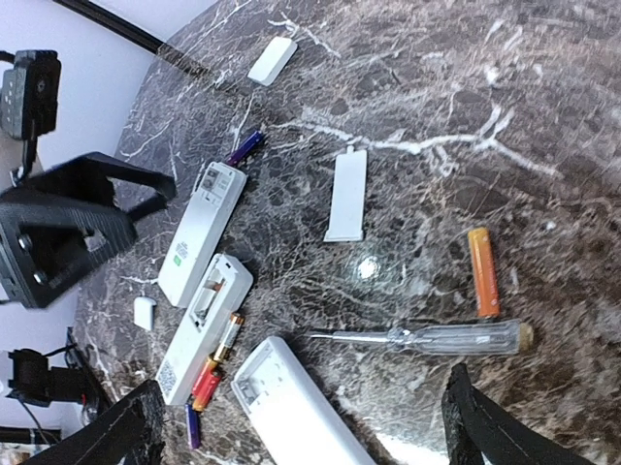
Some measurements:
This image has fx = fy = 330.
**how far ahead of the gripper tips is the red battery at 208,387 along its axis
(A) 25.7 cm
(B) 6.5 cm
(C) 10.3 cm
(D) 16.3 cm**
C

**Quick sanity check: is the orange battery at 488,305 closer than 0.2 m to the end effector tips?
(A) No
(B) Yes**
B

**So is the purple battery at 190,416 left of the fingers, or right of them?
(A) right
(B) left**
B

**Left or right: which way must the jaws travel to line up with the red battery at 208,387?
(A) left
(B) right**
A

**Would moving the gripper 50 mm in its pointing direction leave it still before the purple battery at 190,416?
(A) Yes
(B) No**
A

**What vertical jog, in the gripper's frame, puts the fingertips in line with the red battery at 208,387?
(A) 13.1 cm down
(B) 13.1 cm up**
A

